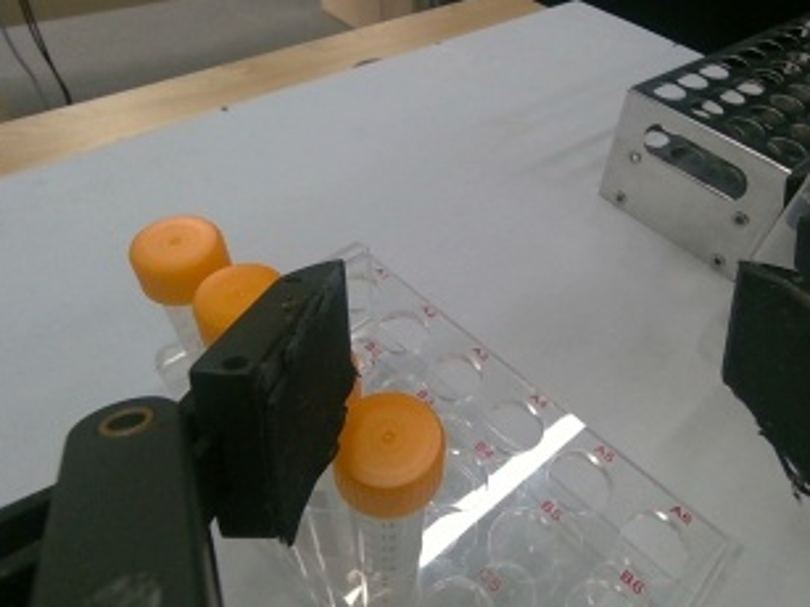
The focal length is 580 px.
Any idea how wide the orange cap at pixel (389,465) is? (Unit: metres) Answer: Side to side, the width of the orange cap at pixel (389,465) is about 0.018 metres.
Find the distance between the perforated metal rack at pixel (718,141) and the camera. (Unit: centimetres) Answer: The camera sees the perforated metal rack at pixel (718,141) at a depth of 29.2 centimetres.
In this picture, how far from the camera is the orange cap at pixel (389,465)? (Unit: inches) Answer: Measured from the camera, the orange cap at pixel (389,465) is 3.9 inches away.
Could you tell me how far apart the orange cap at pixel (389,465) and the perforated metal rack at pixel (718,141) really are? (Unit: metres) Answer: The straight-line distance between the orange cap at pixel (389,465) and the perforated metal rack at pixel (718,141) is 0.260 metres.
